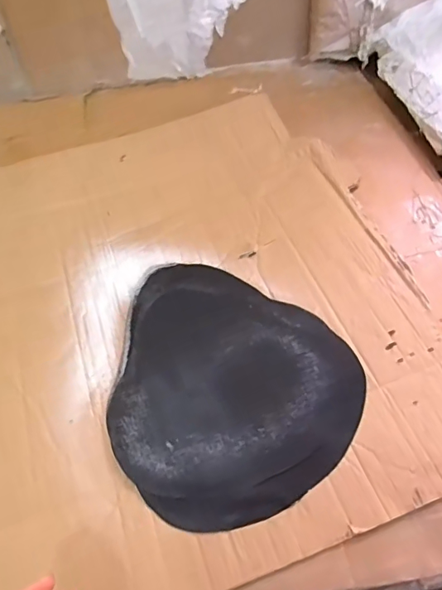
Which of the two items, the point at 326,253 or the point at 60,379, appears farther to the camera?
the point at 326,253

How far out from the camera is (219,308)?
2.429 ft

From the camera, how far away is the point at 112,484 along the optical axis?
609 millimetres

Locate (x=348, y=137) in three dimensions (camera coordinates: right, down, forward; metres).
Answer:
(0.274, -0.339, 1.016)

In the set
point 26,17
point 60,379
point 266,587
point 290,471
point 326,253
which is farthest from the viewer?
point 26,17

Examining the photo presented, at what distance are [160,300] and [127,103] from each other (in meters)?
0.65

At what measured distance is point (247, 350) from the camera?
698 millimetres

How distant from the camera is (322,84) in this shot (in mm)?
1189

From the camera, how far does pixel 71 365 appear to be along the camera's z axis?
2.347ft

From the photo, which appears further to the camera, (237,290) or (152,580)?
(237,290)

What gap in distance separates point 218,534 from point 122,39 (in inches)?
43.21

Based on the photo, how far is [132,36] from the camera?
1139 mm

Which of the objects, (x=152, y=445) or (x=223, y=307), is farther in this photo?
(x=223, y=307)

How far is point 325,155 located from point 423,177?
19.2 centimetres

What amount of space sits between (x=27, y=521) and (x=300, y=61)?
121.5 cm

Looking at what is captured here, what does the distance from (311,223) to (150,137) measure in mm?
408

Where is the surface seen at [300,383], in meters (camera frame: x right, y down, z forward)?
(0.112, 0.124, 0.664)

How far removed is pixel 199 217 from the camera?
894 millimetres

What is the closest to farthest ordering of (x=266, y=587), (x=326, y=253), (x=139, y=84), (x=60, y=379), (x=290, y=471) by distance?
(x=266, y=587), (x=290, y=471), (x=60, y=379), (x=326, y=253), (x=139, y=84)

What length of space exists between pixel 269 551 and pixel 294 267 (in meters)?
0.43

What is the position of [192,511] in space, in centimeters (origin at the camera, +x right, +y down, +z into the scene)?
(-3.6, 27.0, 58.7)

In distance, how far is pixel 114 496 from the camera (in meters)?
0.60

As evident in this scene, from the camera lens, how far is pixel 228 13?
3.771 ft
